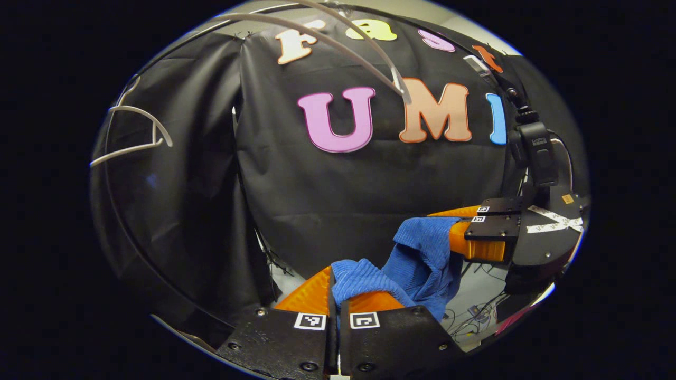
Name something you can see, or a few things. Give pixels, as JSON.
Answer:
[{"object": "blue knit garment", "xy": [422, 258]}]

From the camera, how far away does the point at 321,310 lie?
7.4cm

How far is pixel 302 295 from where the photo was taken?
0.089 m

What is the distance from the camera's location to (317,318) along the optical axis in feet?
0.194
